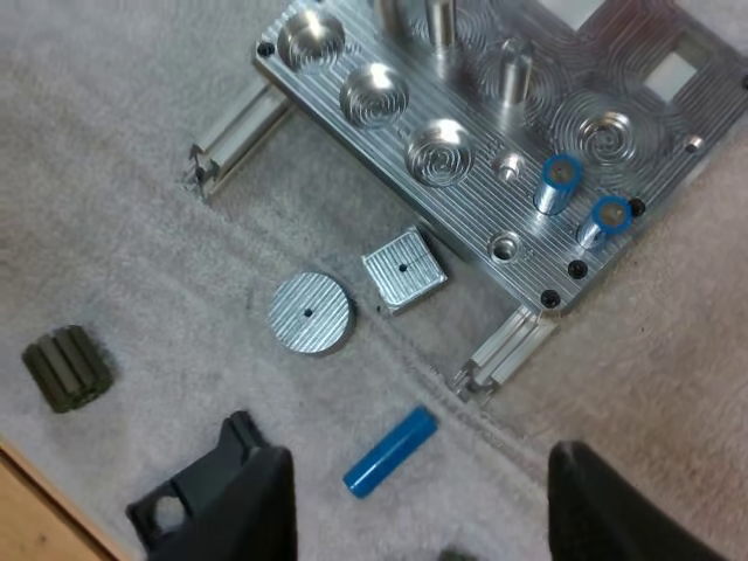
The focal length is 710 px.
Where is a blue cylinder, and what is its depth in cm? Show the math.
Location: (414, 431)
Opposite edges: (350, 490), (431, 414)
Size in the image = sqrt((431 - 350)**2 + (490 - 414)**2) = 111 px
True size ~ 6.6 cm
Distance from the camera = focal length * true size / size in the image = 710 * 6.6 / 111 = 42.2 cm
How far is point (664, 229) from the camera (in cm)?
44.3
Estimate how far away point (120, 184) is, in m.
0.488
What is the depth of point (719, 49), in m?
0.398
